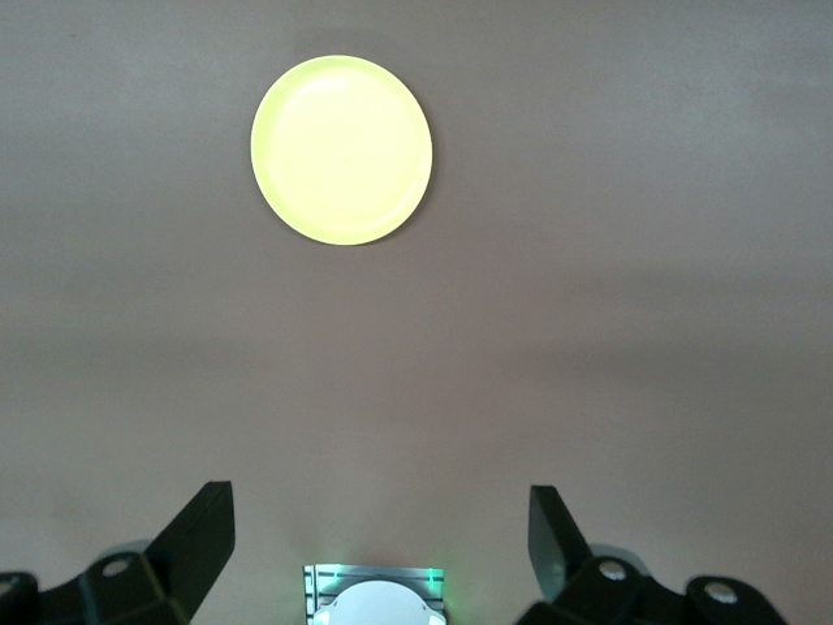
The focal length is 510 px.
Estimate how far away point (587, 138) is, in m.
0.521
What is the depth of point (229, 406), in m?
0.624
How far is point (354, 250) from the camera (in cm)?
56.2
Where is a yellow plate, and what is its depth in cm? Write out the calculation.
Pixel: (340, 130)
Edges: (341, 56), (341, 244)
Apparent span = 244 - 56 = 188 px
True span: about 18.6 cm
Distance from the camera = focal length * true span / apparent span = 510 * 18.6 / 188 = 50.5 cm
